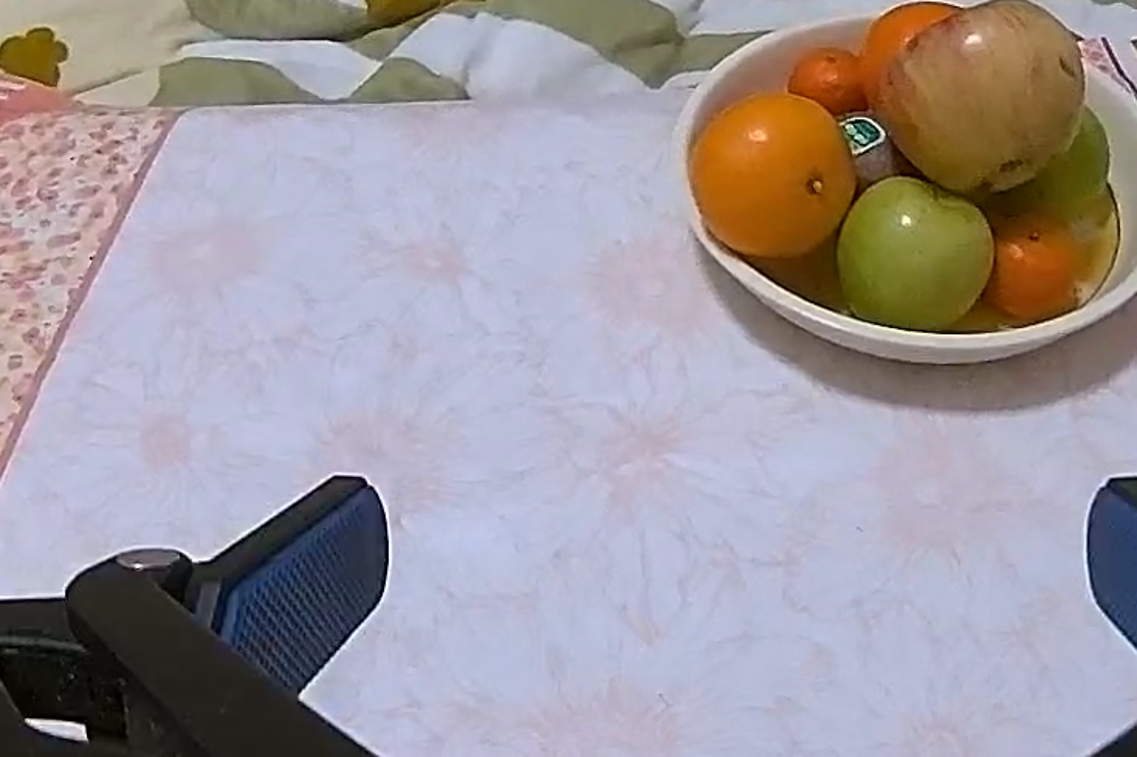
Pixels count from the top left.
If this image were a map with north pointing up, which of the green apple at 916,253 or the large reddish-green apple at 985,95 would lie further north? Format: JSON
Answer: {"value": "the large reddish-green apple"}
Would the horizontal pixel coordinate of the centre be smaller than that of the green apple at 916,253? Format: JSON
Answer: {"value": "yes"}
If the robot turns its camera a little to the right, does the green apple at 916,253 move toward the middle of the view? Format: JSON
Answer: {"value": "yes"}
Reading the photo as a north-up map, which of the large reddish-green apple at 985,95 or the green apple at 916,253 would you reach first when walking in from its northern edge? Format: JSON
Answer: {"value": "the large reddish-green apple"}
